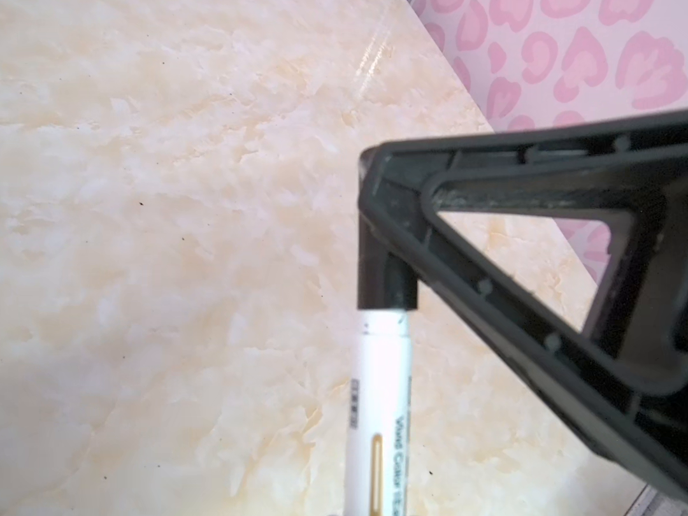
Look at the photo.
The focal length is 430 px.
Distance (pixel (174, 327), the white pen at (379, 419)) (millimeters): 253
Distance (pixel (303, 118), pixel (570, 24)) (millimeters): 379
the white pen at (379, 419) distance from viewpoint (millimeters): 78
pixel (570, 24) rearward offset from pixel (670, 71) (millimeters): 78
depth separation pixel (629, 120) to pixel (174, 327) (millimeters): 222
pixel (303, 118) distance from viewpoint (millimeters): 462
pixel (629, 358) / pixel (670, 71) distance (millimeters): 560
pixel (629, 120) ↔ pixel (109, 320) distance (millimeters): 298
